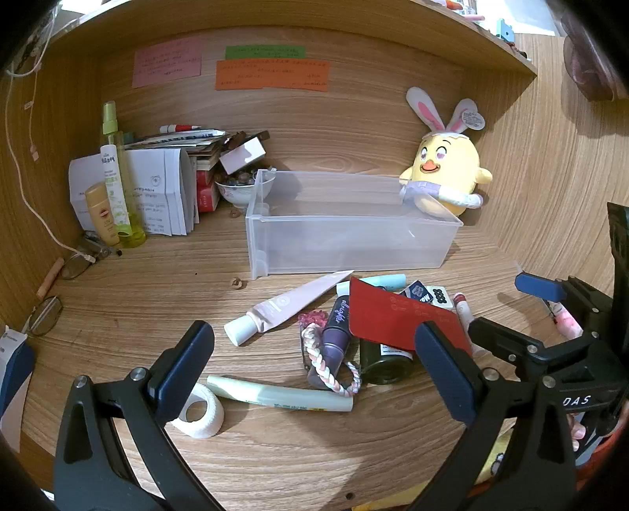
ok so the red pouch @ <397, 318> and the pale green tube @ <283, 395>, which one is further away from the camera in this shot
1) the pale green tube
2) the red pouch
2)
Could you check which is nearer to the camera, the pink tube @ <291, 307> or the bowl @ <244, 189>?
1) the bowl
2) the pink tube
2)
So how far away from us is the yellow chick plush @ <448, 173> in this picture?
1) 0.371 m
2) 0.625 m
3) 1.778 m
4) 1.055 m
1)
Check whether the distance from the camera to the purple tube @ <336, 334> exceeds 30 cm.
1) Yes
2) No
2)
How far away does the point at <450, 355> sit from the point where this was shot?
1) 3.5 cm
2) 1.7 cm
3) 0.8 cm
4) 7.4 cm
4)
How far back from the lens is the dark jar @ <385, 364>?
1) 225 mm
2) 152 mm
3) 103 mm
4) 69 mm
2)
